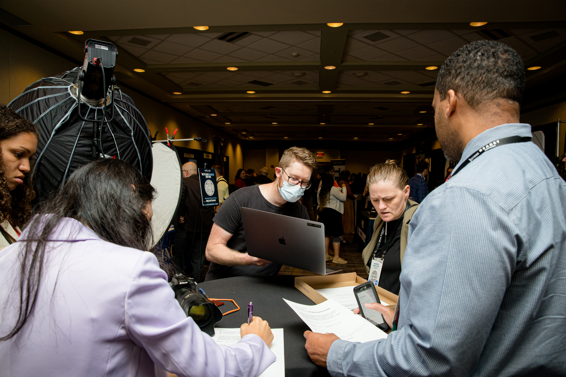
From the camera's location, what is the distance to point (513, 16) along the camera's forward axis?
11.4 ft

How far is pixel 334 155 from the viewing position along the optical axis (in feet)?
54.5

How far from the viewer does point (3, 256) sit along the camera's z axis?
2.28 feet

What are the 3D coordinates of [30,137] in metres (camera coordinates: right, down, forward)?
(-0.93, -0.19, 1.15)

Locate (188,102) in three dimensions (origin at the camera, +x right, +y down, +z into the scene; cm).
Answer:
(-231, -210, 761)

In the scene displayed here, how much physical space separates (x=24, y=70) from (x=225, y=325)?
4.55 metres

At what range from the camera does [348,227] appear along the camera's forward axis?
298 inches

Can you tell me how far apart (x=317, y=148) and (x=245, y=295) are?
15446 millimetres

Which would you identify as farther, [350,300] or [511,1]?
[511,1]

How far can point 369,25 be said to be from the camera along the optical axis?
12.4 feet

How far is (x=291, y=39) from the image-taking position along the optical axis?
4.35 meters

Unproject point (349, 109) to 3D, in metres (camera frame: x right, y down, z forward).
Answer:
(1.83, -2.20, 8.62)

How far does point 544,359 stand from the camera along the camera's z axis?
25.9 inches

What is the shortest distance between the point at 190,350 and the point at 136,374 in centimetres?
13

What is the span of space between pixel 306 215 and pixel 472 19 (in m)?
3.23

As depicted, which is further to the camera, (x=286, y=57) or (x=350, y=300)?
(x=286, y=57)

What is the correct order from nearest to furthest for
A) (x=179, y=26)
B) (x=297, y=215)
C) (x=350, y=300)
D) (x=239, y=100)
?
(x=350, y=300) → (x=297, y=215) → (x=179, y=26) → (x=239, y=100)

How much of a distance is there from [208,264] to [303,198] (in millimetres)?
2224

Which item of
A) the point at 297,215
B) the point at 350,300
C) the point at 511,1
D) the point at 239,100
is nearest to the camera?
the point at 350,300

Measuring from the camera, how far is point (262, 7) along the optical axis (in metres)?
3.38

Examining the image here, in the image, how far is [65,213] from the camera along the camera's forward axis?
77 cm

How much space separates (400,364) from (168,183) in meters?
1.99

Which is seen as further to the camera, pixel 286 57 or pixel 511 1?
pixel 286 57
